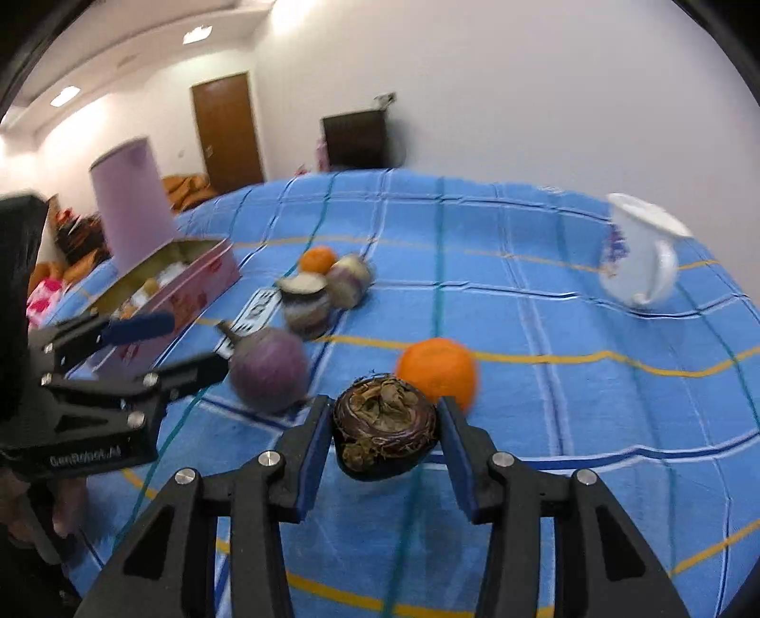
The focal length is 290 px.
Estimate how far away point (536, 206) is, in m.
0.303
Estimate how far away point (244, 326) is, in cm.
22.8
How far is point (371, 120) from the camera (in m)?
1.465
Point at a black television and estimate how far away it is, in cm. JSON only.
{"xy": [357, 136], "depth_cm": 164.2}
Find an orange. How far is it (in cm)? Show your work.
Location: (439, 365)
Endpoints: (398, 360), (477, 380)
Apparent size = √((477 - 398)² + (380 - 360)²) = 81 px
True size ≈ 4.3 cm
Distance = focal length × true size / apparent size = 290 × 4.3 / 81 = 15.4 cm
